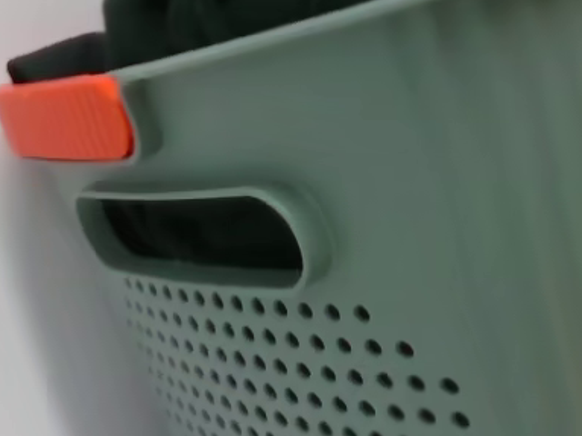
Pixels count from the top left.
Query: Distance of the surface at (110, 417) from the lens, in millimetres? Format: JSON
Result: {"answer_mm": 462}
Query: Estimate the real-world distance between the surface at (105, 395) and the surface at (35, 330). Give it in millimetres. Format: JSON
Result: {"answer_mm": 53}
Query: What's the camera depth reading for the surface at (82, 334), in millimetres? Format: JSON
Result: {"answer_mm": 447}
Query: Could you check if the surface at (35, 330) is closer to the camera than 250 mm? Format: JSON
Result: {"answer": false}
